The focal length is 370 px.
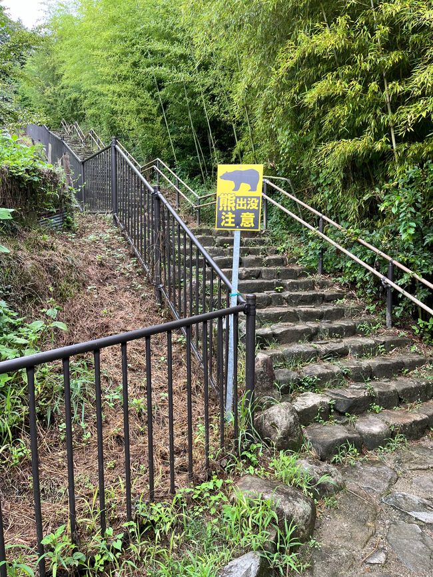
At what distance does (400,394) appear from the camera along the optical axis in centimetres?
310

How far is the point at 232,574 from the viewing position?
146 cm

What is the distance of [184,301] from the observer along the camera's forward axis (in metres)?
3.02

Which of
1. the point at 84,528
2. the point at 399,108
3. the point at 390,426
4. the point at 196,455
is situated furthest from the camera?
the point at 399,108

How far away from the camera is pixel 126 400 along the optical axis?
158cm

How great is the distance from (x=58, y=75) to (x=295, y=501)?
19050 mm

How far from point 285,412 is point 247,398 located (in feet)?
0.92

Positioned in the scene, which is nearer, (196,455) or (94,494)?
(94,494)

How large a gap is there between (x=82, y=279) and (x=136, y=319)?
0.64 meters

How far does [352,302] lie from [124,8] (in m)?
8.80

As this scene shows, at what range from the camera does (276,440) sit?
7.55 ft

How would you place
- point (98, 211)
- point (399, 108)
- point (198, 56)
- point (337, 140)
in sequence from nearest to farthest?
point (399, 108) → point (337, 140) → point (98, 211) → point (198, 56)

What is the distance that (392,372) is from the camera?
132 inches

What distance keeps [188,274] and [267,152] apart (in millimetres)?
3418

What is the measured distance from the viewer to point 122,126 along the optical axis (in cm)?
1051

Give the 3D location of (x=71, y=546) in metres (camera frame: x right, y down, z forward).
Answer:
(-0.57, 1.02, 1.46)

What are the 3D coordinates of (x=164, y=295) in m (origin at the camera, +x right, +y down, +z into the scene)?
(-0.48, 0.07, 3.40)

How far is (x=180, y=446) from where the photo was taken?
2.24 metres

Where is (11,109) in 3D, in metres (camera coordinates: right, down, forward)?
(-4.49, -3.93, 8.10)

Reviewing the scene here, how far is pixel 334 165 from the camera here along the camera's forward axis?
13.2 ft

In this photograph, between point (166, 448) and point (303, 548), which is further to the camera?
point (166, 448)

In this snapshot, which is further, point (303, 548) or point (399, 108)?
point (399, 108)

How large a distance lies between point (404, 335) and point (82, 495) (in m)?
3.33
